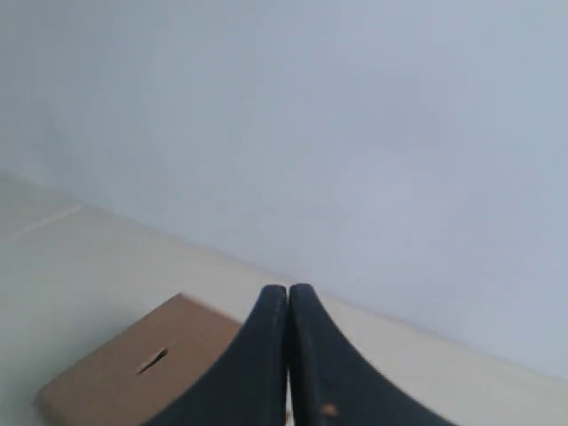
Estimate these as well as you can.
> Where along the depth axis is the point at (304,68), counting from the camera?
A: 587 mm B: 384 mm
A
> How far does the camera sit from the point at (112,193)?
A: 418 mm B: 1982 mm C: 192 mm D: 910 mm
D
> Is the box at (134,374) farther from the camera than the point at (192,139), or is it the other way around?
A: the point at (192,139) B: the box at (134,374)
A
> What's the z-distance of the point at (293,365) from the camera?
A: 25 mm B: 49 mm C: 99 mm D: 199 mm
C
